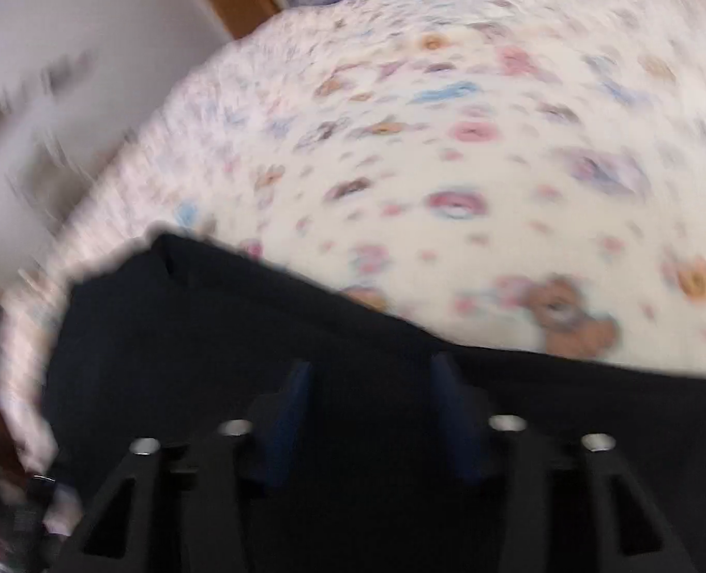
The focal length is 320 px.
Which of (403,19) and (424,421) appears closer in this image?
(424,421)

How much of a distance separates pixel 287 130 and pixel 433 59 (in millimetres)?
153

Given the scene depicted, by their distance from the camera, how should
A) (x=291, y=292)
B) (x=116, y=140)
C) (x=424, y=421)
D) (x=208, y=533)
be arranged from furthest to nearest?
(x=116, y=140), (x=291, y=292), (x=424, y=421), (x=208, y=533)

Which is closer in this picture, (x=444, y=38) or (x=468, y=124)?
(x=468, y=124)

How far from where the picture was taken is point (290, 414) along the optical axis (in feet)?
0.28

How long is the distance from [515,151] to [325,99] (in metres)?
0.21

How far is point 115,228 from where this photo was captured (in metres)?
0.44

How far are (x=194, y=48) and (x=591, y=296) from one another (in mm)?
3348

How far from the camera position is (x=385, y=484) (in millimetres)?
91

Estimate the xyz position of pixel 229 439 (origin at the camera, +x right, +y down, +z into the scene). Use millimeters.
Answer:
(-30, 36, 66)

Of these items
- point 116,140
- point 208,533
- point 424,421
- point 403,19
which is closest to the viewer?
point 208,533

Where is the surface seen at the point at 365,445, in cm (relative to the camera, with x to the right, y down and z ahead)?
(0.4, 5.5, 10.2)

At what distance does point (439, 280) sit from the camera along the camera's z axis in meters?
0.13

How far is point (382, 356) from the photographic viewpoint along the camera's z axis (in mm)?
119

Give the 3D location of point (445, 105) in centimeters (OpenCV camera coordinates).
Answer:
(6.1, -12.3, 18.5)

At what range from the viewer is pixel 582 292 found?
10.0cm

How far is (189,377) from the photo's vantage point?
153mm

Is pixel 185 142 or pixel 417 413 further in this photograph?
pixel 185 142

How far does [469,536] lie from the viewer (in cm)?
7.1

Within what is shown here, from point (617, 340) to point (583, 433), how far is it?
0.130ft

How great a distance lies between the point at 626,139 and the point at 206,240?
302mm

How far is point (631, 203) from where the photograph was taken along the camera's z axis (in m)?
0.10

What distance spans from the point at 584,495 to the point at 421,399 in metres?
0.07
